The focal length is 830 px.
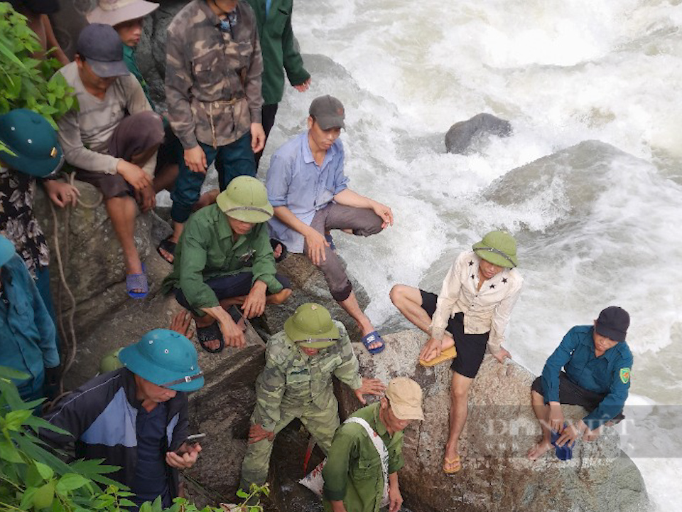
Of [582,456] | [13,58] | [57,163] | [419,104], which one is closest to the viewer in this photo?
[13,58]

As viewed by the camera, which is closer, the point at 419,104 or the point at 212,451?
the point at 212,451

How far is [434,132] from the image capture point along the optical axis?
11.9m

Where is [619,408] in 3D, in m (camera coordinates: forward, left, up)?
(5.72, -1.94, -1.06)

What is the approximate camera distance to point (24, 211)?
470 centimetres

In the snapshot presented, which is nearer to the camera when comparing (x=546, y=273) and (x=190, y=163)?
(x=190, y=163)

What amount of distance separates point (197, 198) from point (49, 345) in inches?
69.8

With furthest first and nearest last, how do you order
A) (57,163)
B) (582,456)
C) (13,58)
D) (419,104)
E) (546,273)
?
(419,104)
(546,273)
(582,456)
(57,163)
(13,58)

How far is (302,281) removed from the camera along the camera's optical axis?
645cm

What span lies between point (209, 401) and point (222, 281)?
37.5 inches

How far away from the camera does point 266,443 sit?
5.63 m

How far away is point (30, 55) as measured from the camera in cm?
524

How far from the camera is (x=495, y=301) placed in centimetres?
560

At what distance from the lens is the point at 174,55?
5.36m

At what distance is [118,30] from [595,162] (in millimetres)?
7051

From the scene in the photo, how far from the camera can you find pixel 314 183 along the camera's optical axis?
586 cm

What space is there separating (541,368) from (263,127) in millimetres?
3639

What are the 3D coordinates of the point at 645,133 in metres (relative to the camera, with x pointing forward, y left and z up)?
(11.93, -4.43, 1.78)

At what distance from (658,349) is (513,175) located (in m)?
3.21

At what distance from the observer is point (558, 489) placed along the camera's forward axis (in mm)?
5844

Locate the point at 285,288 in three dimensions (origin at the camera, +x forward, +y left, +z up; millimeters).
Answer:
(5583, 371, -218)

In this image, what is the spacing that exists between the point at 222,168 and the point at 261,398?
175 centimetres

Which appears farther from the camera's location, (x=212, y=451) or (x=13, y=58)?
(x=212, y=451)
